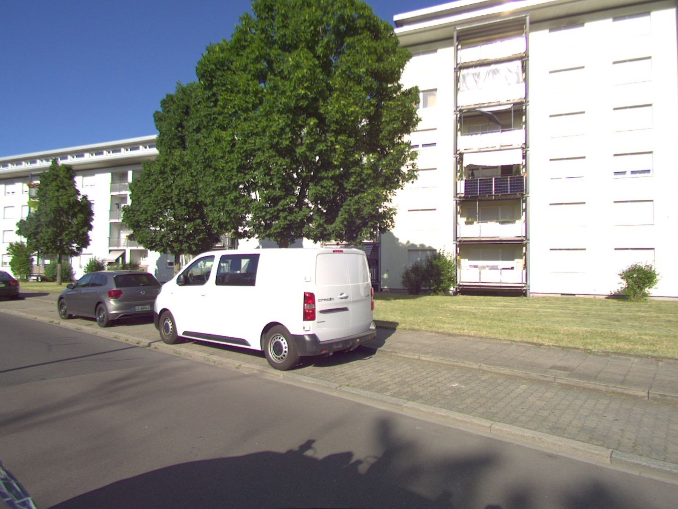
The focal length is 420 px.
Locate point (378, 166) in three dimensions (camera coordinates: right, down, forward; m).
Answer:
(1.41, -3.08, 15.34)

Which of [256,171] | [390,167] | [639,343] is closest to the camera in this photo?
[639,343]

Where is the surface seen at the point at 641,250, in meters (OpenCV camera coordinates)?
(17.69, -0.26, 25.38)

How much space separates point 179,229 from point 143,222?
6.15 ft

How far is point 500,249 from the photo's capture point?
28188mm

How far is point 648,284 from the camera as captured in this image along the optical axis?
22.1m

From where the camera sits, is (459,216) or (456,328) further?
(459,216)

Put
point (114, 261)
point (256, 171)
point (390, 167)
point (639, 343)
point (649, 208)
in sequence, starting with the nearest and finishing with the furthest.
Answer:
point (639, 343) → point (256, 171) → point (390, 167) → point (649, 208) → point (114, 261)

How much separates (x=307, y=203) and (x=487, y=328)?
8625 millimetres

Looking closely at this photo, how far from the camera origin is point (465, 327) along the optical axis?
9.37m

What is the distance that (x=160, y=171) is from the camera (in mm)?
21777

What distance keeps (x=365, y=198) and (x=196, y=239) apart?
490 inches

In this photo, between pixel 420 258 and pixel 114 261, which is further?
pixel 114 261

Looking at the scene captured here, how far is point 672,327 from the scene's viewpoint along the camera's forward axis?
10304 mm

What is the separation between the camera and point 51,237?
2762 cm

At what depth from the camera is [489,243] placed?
2671cm

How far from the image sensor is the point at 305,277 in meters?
6.14

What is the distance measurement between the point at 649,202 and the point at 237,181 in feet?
80.2

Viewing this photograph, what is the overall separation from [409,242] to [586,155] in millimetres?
11868

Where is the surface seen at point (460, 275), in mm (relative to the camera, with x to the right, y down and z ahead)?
(7600, 1238, 26806)

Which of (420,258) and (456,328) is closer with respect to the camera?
(456,328)

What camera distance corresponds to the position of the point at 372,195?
13.4 metres

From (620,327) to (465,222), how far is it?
781 inches
